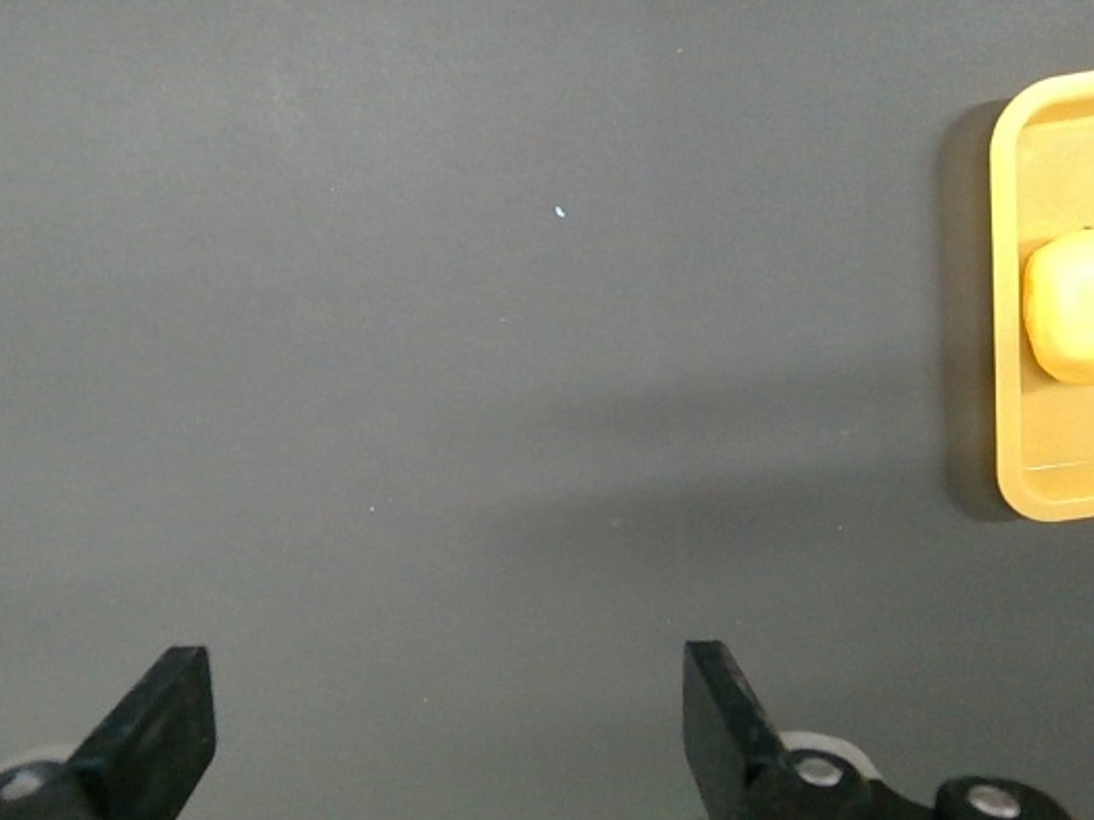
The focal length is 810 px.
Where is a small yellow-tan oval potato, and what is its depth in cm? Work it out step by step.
Position in the image: (1086, 282)
Edges: (1085, 228), (1085, 384)
Size in pixels = 384 - 228 = 156 px
Physical size: about 8.9 cm
Depth = focal length * physical size / size in pixels = 810 * 8.9 / 156 = 46.2 cm
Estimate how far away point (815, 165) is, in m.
0.48
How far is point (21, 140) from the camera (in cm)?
48.8
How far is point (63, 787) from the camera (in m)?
0.10
